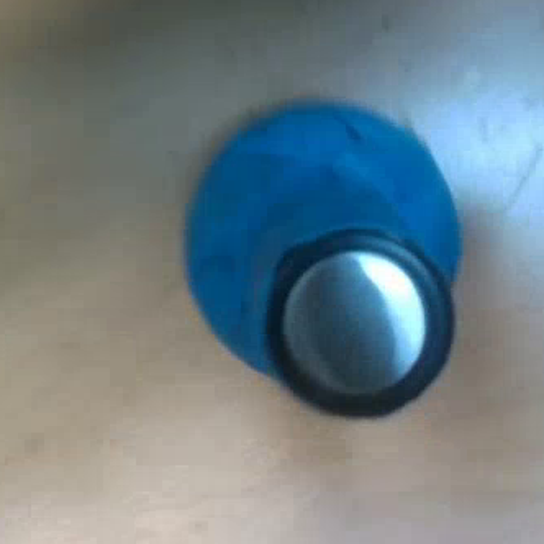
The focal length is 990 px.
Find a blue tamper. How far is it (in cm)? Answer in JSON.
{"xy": [323, 231], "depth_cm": 12.1}
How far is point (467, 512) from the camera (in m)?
0.193
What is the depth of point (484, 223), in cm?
18.7
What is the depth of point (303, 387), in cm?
11.8
